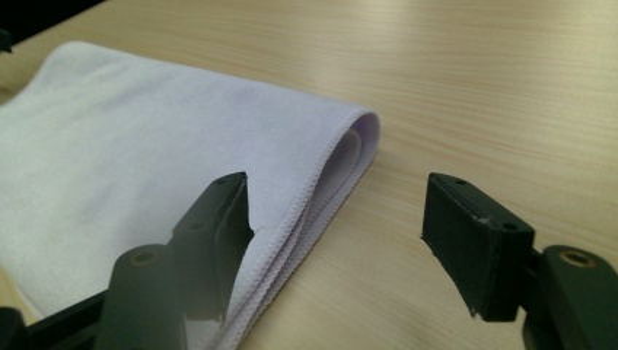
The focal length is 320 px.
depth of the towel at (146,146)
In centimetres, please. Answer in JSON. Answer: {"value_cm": 24.2}
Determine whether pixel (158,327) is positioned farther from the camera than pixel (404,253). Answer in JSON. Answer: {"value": false}
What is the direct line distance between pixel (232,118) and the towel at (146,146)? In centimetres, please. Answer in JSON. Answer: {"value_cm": 7.2}
